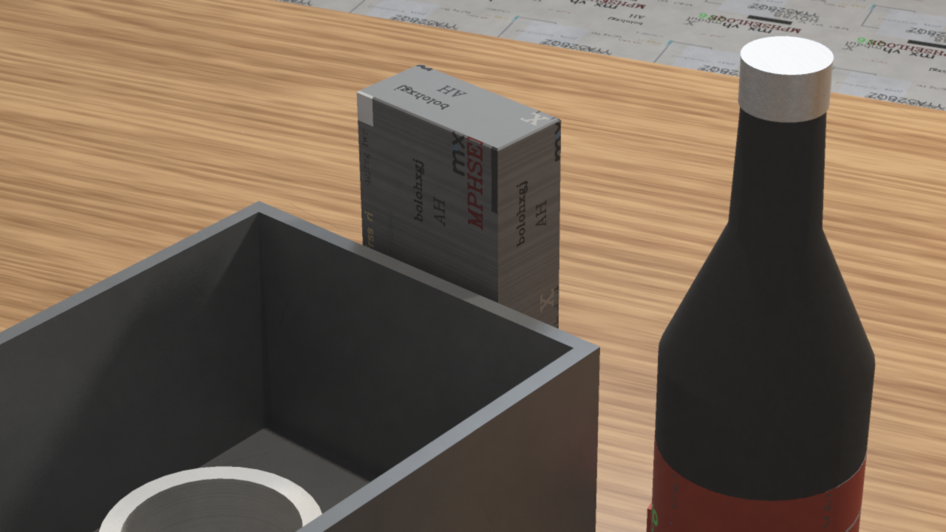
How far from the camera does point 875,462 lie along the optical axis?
1023mm

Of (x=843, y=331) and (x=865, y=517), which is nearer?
(x=843, y=331)

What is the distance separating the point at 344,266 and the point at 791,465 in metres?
0.29

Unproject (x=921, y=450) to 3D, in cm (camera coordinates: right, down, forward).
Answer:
(21.5, 8.8, 103.1)

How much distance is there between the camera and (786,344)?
2.376 ft

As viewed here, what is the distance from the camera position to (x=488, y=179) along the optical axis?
35.70 inches

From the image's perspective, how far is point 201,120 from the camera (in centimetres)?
135.1

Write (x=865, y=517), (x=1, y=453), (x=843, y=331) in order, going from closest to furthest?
(x=843, y=331), (x=1, y=453), (x=865, y=517)

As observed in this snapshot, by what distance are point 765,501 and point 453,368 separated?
0.23m

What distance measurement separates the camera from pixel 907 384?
108.1cm

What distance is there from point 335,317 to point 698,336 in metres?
0.28

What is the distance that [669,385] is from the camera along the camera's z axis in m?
0.75

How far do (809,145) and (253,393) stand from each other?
405mm

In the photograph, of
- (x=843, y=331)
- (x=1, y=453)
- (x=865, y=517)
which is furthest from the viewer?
(x=865, y=517)

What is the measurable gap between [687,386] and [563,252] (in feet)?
1.52

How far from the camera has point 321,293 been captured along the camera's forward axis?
38.83 inches

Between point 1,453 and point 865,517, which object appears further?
point 865,517

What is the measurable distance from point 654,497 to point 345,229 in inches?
18.67

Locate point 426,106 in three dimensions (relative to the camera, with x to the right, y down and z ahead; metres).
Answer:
(-0.020, -0.069, 0.932)

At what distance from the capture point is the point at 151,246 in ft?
3.97

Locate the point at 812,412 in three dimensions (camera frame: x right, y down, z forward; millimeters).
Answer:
(115, 50, 729)

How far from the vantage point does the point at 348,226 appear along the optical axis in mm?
1229
